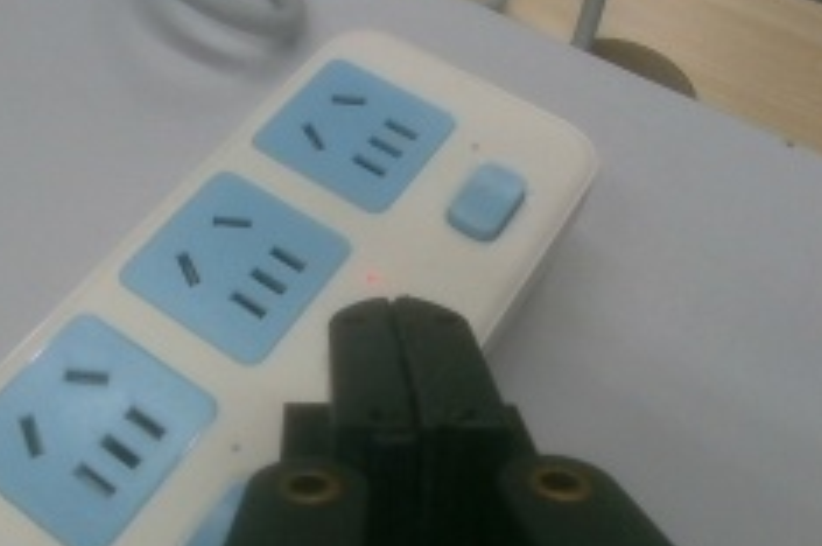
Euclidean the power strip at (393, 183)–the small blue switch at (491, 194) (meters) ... 0.02
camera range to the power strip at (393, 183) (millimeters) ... 160
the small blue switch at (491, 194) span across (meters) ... 0.01
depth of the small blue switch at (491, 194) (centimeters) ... 16
